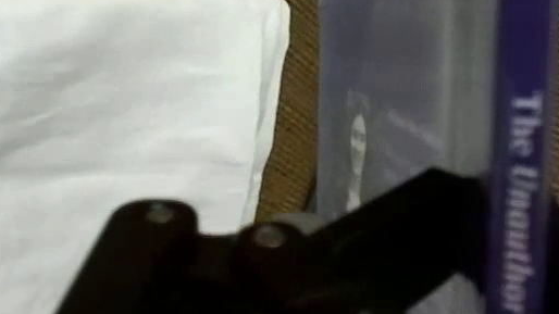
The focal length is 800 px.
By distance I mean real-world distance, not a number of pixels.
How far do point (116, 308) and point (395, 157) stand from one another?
86mm

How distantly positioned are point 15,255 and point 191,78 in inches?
3.80

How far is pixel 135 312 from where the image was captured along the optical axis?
0.106 m

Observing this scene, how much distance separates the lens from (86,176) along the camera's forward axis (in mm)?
317

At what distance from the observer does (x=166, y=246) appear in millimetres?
120

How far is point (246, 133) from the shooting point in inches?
13.68

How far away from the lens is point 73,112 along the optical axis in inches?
11.97

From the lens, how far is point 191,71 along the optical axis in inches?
12.99

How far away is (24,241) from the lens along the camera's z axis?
30.8 cm

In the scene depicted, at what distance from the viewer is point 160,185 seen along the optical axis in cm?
33.4

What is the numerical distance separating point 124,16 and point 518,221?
0.723 ft

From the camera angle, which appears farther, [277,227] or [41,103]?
[41,103]

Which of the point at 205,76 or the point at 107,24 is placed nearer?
the point at 107,24

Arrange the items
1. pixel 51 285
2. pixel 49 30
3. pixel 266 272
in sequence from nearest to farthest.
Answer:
pixel 266 272 → pixel 49 30 → pixel 51 285

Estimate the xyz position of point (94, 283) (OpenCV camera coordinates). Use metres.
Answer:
(-0.025, 0.017, 0.112)

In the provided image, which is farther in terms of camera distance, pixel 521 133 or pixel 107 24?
pixel 107 24

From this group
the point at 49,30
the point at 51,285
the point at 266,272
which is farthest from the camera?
the point at 51,285

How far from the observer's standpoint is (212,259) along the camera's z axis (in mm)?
123

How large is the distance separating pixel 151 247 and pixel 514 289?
0.053 m

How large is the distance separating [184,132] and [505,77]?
0.767 ft

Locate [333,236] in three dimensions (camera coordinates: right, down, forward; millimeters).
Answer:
(8, 12, 122)

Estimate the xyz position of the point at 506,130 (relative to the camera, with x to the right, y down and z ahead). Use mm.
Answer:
(33, -4, 114)
